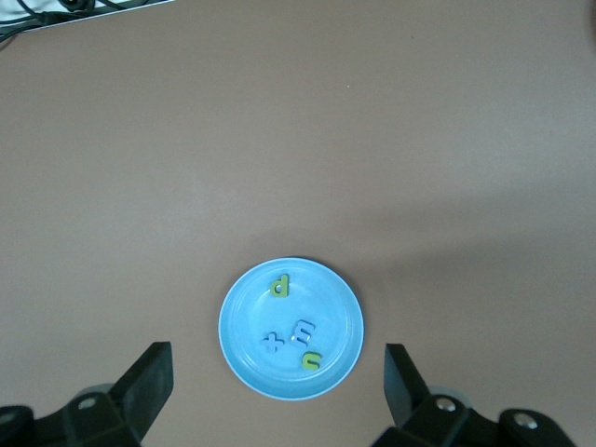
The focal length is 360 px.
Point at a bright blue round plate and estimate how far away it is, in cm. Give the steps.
Pixel: (292, 325)
Endpoints: (240, 278), (341, 379)
Apparent span = √((341 - 240)² + (379 - 278)²) = 143 px
True span ≈ 19.8 cm
Depth = focal length × true span / apparent span = 360 × 19.8 / 143 = 49.8 cm
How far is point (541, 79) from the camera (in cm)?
49.6
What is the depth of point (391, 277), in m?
0.513
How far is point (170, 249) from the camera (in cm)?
52.4
